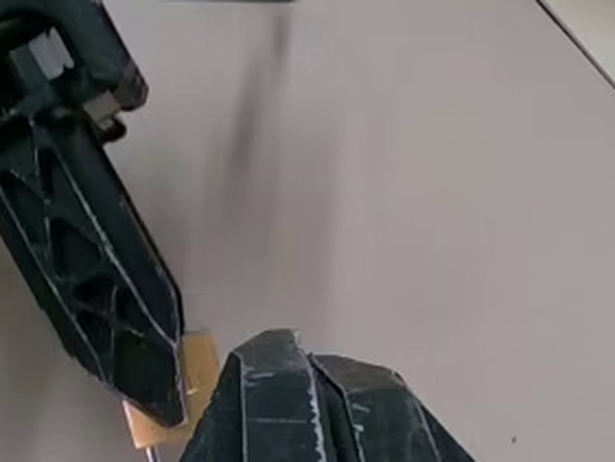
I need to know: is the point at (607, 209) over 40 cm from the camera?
no

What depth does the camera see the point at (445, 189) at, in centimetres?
roughly 28.9 cm

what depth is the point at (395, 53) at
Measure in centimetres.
roughly 32.3 cm

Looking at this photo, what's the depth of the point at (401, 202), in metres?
roughly 0.281 m

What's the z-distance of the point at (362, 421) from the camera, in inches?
roughly 2.9 in

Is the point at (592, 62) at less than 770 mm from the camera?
yes

